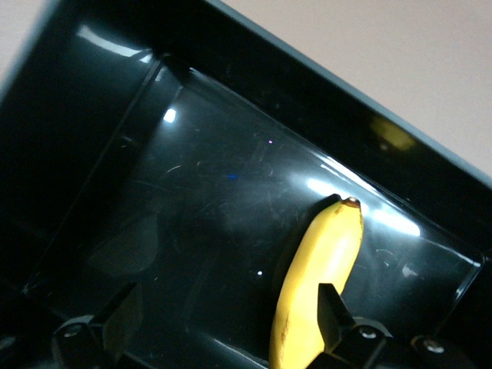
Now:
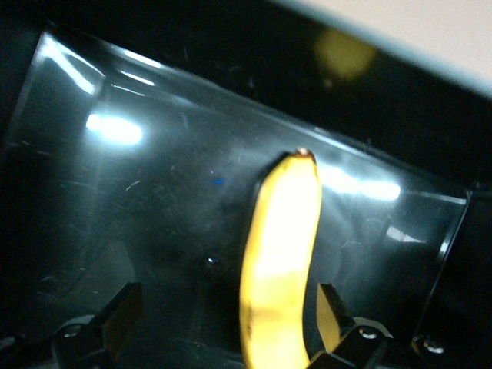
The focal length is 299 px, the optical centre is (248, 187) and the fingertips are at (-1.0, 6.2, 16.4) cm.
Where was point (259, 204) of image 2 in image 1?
[308, 235]
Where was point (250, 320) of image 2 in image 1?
[285, 329]
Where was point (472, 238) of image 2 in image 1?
[482, 299]
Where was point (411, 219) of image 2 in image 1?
[430, 268]
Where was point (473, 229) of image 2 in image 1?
[484, 291]
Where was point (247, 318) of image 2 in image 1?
[283, 327]
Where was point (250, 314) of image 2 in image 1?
[287, 324]
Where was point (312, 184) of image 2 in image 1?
[357, 230]
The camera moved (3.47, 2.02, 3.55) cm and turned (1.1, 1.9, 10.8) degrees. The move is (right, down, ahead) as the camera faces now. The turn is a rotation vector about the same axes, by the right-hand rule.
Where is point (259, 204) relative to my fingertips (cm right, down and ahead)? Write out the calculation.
In image 1: (308, 235)
Lens distortion: small
Without the rotation = (308, 235) rotated by (-1.1, -1.9, -10.8) degrees = (306, 229)
Shift in x = 306 − 259 = 47 px
Pixels from centre = 306 − 248 = 58 px
Depth = (focal length × move right − pixels from centre × move ahead) ÷ shift = (299 × 3.47 − 58 × 3.55) ÷ 47 = (1037.53 − 205.9) ÷ 47 = 831.63 ÷ 47 = 17.7 cm
Right of the camera = (x − centre x) × depth ÷ focal length = (259 − 248) × 17.7 ÷ 299 = 0.7 cm
Down from the camera = (y − centre y) × depth ÷ focal length = (204 − 187) × 17.7 ÷ 299 = 1.0 cm
Offset = (right, down, depth) − fingertips = (0.7, 1.0, 17.7) − (-1.0, 6.2, 16.4) = (1.7, -5.2, 1.3) cm
Between the fingers? no
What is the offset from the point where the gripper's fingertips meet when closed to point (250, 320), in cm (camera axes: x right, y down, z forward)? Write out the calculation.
In image 1: (285, 329)
Lens distortion: small
Without the rotation = (285, 329) rotated by (-1.1, -1.9, -10.8) degrees = (302, 327)
Shift in x = 302 − 250 = 52 px
Pixels from centre = 302 − 248 = 54 px
Depth = (focal length × move right − pixels from centre × move ahead) ÷ shift = (299 × 3.47 − 54 × 3.55) ÷ 52 = (1037.53 − 191.7) ÷ 52 = 845.83 ÷ 52 = 16.3 cm
Right of the camera = (x − centre x) × depth ÷ focal length = (250 − 248) × 16.3 ÷ 299 = 0.1 cm
Down from the camera = (y − centre y) × depth ÷ focal length = (320 − 187) × 16.3 ÷ 299 = 7.3 cm
Offset = (right, down, depth) − fingertips = (0.1, 7.3, 16.3) − (-1.0, 6.2, 16.4) = (1.1, 1.1, -0.1) cm
Between the fingers? maybe
